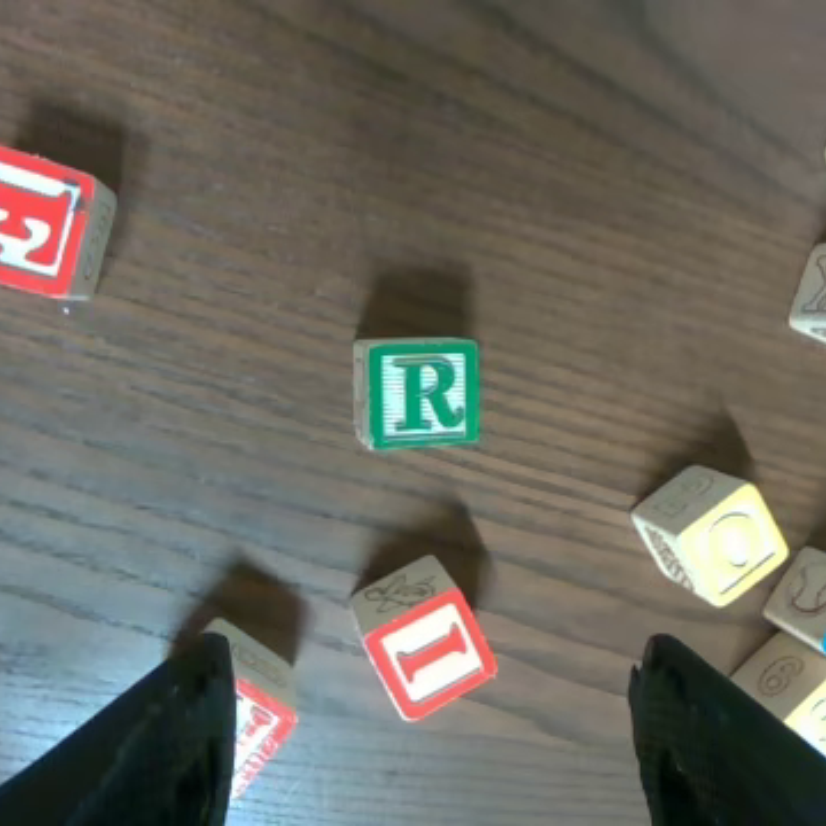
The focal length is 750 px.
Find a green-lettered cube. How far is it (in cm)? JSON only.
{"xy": [416, 375], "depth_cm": 19.6}
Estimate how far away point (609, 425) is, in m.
0.245
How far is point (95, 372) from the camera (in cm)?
20.6
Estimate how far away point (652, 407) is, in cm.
24.7
